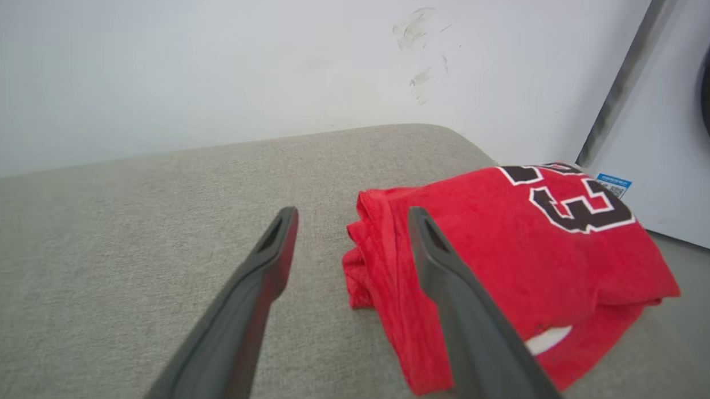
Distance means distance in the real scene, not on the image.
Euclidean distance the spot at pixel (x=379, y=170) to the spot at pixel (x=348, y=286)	160 millimetres
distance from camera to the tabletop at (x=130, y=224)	252 millimetres
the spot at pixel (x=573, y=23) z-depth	540 millimetres
